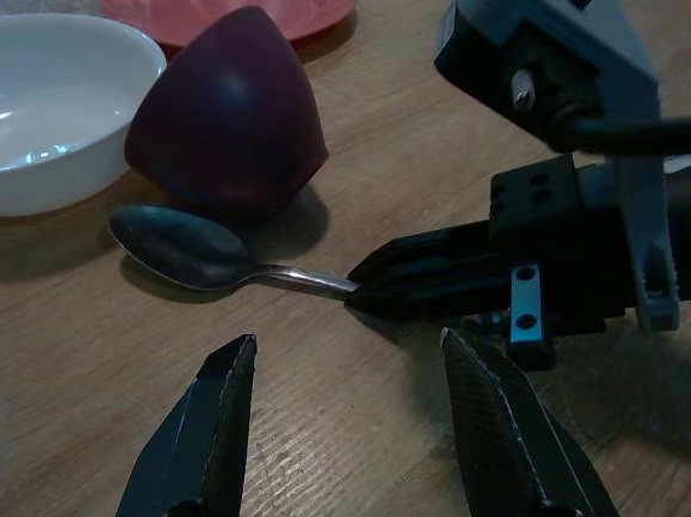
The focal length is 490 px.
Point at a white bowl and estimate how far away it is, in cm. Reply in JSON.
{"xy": [7, 120], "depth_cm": 29.2}
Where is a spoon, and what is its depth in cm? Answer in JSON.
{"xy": [192, 251], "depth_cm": 22.6}
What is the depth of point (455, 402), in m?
0.099
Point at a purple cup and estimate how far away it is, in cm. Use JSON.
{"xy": [226, 135], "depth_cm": 21.2}
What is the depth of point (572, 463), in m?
0.069
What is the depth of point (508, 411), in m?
0.075
